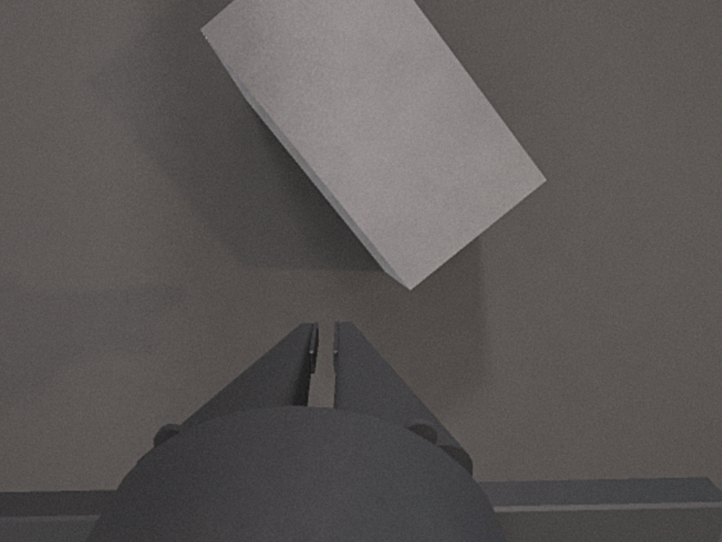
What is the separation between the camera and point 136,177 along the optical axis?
0.728 feet

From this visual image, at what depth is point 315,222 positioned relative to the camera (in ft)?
0.749

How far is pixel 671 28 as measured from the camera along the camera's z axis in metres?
0.231

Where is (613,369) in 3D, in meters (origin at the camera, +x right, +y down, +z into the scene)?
(0.128, 0.050, 0.242)

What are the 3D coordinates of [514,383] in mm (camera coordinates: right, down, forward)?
(78, 57, 240)

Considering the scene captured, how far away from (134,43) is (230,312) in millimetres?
131

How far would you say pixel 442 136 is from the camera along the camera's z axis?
0.153 m

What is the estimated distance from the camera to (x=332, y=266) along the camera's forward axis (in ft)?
0.755

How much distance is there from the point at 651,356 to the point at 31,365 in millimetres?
309

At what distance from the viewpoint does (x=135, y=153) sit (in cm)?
22.1

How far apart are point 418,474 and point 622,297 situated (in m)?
0.224

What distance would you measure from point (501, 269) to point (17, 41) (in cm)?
24.7

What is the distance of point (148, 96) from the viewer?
22.0cm

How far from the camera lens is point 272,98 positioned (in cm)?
14.9

